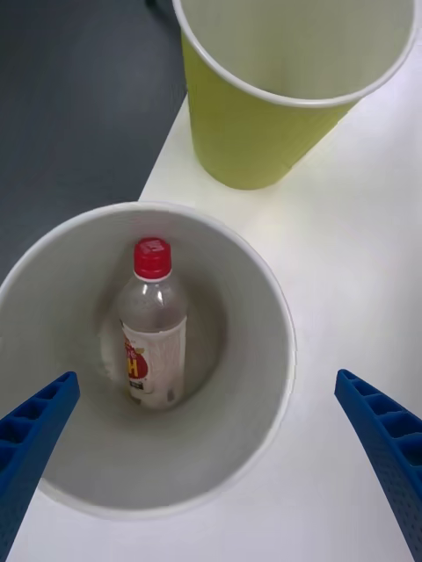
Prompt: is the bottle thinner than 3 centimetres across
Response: nope

